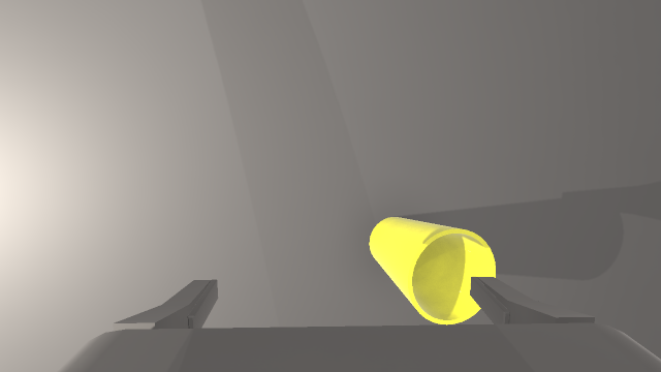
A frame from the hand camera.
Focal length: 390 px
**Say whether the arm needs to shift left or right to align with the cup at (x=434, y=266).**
right

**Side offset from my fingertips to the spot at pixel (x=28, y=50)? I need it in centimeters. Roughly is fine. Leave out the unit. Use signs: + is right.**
-21

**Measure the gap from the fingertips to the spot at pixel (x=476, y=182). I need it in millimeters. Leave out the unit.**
253

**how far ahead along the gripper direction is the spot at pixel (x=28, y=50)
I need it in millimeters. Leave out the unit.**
142

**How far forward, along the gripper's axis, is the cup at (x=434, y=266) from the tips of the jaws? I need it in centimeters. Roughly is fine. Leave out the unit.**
15

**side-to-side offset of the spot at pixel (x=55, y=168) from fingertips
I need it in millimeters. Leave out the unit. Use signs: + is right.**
-204

